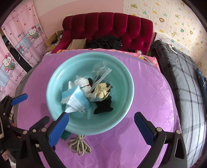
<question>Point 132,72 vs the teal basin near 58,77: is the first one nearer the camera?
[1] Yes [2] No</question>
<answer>2</answer>
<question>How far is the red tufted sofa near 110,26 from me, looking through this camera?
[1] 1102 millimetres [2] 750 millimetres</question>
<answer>2</answer>
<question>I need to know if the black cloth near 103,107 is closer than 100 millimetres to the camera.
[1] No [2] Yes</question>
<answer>1</answer>
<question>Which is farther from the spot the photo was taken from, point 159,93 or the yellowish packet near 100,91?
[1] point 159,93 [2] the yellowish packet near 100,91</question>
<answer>1</answer>
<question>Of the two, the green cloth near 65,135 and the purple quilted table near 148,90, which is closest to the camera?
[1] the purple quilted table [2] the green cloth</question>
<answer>2</answer>
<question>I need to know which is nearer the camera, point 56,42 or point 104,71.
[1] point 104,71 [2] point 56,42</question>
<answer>1</answer>
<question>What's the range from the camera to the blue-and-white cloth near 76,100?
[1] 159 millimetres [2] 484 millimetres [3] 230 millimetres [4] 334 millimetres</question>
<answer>3</answer>
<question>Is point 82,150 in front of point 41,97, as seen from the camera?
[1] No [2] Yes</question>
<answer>2</answer>
